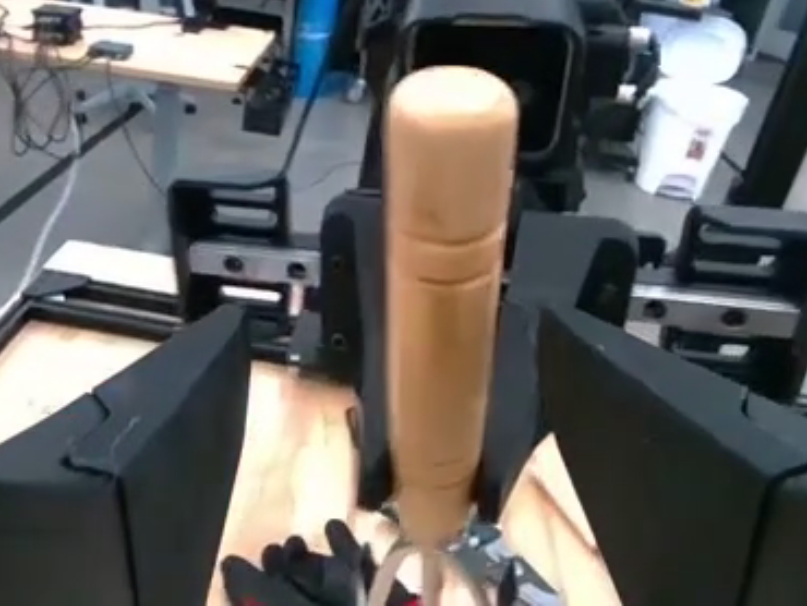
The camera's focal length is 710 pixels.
fingertips → the handle located at column 452, row 105: 3.9cm
